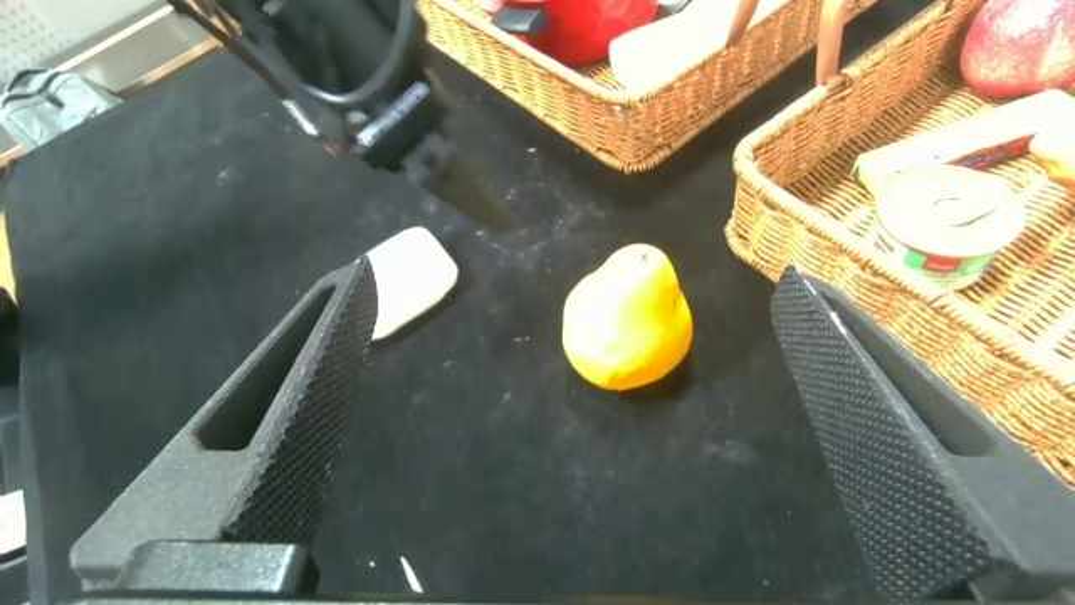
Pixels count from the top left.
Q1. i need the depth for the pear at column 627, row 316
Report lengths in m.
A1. 0.279 m

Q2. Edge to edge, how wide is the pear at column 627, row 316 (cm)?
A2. 7.2 cm

